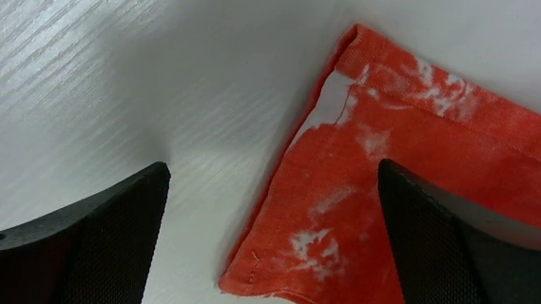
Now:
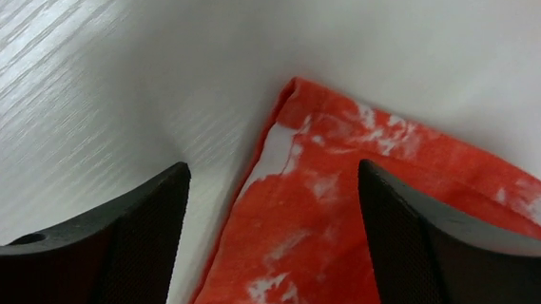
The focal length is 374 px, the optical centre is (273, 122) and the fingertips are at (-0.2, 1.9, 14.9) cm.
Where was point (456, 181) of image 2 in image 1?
[513, 148]
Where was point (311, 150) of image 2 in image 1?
[366, 103]
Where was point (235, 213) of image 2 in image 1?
[286, 160]
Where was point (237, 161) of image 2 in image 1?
[294, 104]
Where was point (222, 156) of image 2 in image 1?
[279, 100]
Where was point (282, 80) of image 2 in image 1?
[344, 26]
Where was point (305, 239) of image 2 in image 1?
[351, 196]
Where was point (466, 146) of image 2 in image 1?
[525, 112]
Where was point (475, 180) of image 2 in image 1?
[534, 147]
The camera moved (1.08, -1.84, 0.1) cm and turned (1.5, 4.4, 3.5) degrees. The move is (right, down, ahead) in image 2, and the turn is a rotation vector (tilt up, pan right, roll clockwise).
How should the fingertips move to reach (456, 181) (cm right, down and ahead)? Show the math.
Same point in image 1: (513, 148)
Lens distortion: small
Without the rotation = (513, 148) rotated by (-1.5, -4.4, -3.5) degrees = (476, 143)
Disparity in y = 143 - 181 = -38 px
Pixels from centre = 143 - 122 = 21 px
Depth = (focal length * move down - pixels from centre * move ahead) / disparity = (374 * (-1.84) - 21 * 0.1) / (-38) = (-688.16 - 2.1) / (-38) = -690.26 / (-38) = 18.2 cm
Right of the camera = (x - centre x) * depth / focal length = (456 - 273) * 18.2 / 374 = 8.9 cm
Down from the camera = (y - centre y) * depth / focal length = (181 - 122) * 18.2 / 374 = 2.9 cm
From the fingertips = (right, down, depth) - fingertips = (8.9, 2.9, 18.2) - (-0.2, 1.9, 14.9) = (9.1, 1.0, 3.3) cm
Between the fingers? no
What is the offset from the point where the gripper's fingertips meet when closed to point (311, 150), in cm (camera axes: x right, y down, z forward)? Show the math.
Same point in image 1: (366, 103)
Lens distortion: small
Without the rotation = (366, 103) rotated by (-1.5, -4.4, -3.5) degrees = (335, 108)
Disparity in y = 108 - 150 = -42 px
Pixels from centre = 108 - 122 = -14 px
Depth = (focal length * move down - pixels from centre * move ahead) / disparity = (374 * (-1.84) - (-14) * 0.1) / (-42) = (-688.16 - (-1.4)) / (-42) = -686.76 / (-42) = 16.4 cm
Right of the camera = (x - centre x) * depth / focal length = (311 - 273) * 16.4 / 374 = 1.7 cm
Down from the camera = (y - centre y) * depth / focal length = (150 - 122) * 16.4 / 374 = 1.2 cm
From the fingertips = (right, down, depth) - fingertips = (1.7, 1.2, 16.4) - (-0.2, 1.9, 14.9) = (1.9, -0.7, 1.5) cm
Between the fingers? maybe
